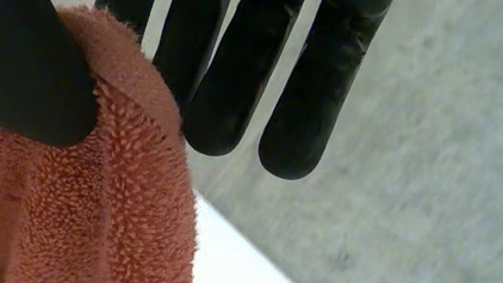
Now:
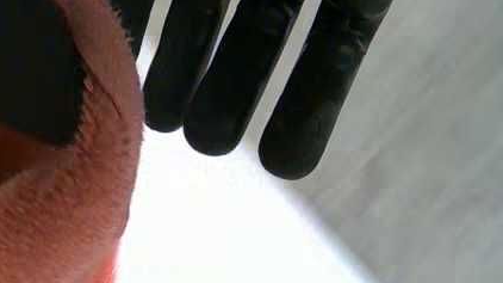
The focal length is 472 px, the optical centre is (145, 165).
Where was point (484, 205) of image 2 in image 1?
[354, 169]
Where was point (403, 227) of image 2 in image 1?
[289, 196]
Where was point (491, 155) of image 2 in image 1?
[356, 123]
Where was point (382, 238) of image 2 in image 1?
[272, 208]
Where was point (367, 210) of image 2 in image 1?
[257, 184]
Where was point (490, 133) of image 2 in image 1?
[354, 102]
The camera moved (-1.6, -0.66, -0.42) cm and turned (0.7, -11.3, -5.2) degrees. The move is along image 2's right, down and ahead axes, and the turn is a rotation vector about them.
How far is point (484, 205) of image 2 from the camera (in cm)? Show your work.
Match in image 1: (354, 169)
Lens distortion: small
Corrected for the turn = (354, 169) rotated by (-0.7, 11.3, 5.2) degrees = (476, 201)
Disparity in x = 476 - 484 = -8 px, too small to triangulate
Depth ≈ 56.2 cm
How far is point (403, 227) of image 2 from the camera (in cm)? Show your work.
Match in image 1: (289, 196)
Lens distortion: small
Corrected for the turn = (289, 196) rotated by (-0.7, 11.3, 5.2) degrees = (395, 223)
Disparity in x = 395 - 403 = -8 px, too small to triangulate
Depth ≈ 62.2 cm
